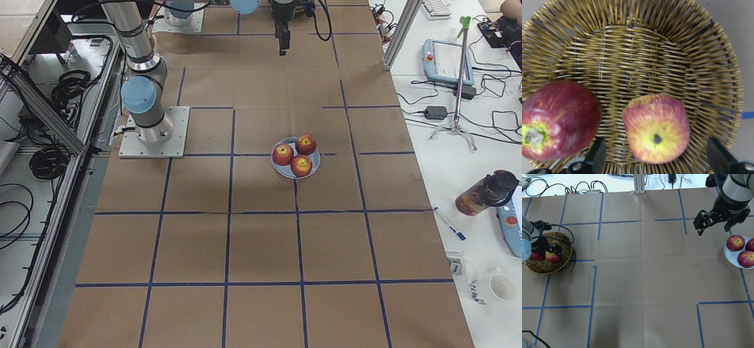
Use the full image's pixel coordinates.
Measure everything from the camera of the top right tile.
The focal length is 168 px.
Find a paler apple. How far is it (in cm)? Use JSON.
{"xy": [656, 128], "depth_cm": 14.4}
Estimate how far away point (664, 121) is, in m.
0.144
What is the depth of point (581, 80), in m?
0.205
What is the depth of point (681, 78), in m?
0.205
